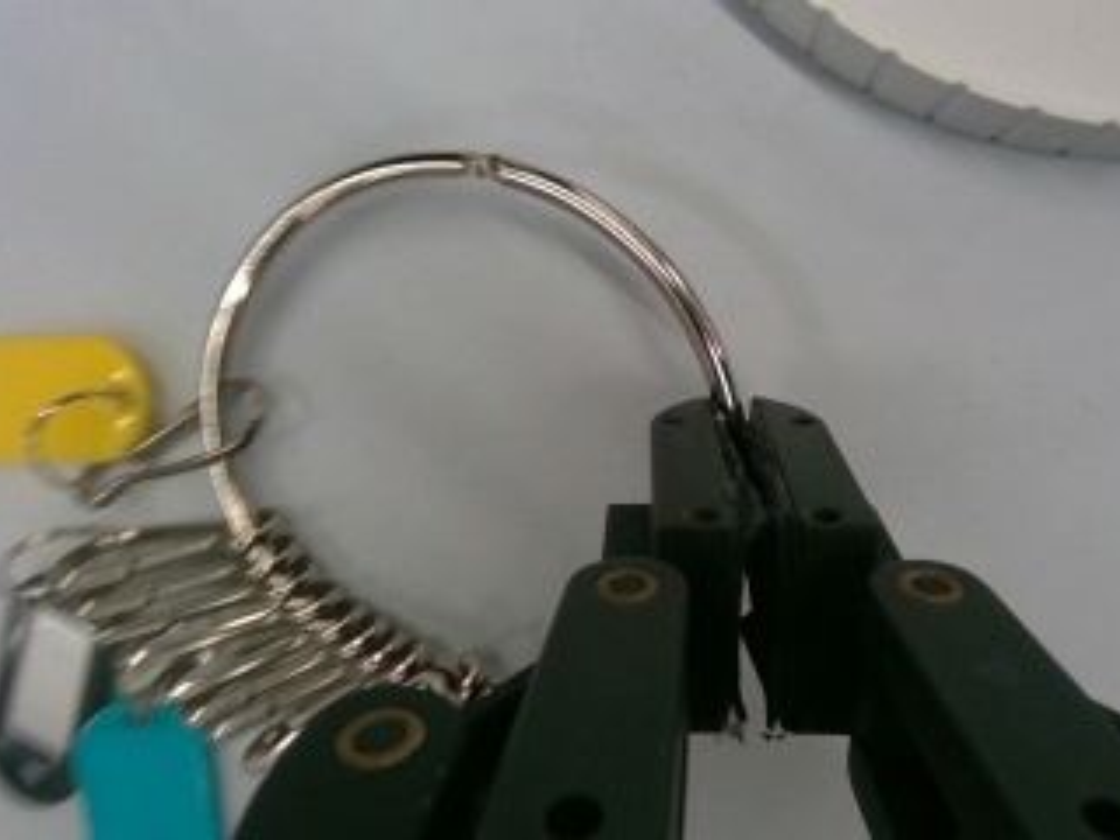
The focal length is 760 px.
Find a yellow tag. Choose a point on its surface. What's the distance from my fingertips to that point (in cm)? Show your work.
Where the fingertips would meet: pixel (727, 463), depth ≈ 11.2 cm
Yellow tag: pixel (5, 393), depth ≈ 12.9 cm
Ahead = object depth − fingertip depth = 12.9 − 11.2 = 1.7 cm
Right of the fingertips ≈ -12.2 cm
Down from the fingertips ≈ -1.1 cm
Straight-line distance = √(ahead² + right² + down²) = √(1.7² + (-12.2)² + (-1.1)²) = 12.4 cm
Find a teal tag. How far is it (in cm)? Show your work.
Position in the image: (145, 775)
Opposite edges: (75, 770), (215, 770)
Size in the image = 215 − 75 = 140 px
True size ≈ 2.4 cm
Distance = focal length × true size / size in the image = 760 × 2.4 / 140 = 13.0 cm
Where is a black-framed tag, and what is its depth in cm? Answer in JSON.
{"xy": [36, 687], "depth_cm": 14.0}
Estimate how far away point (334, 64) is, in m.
0.120
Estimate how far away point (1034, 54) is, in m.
0.099
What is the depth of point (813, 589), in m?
0.077
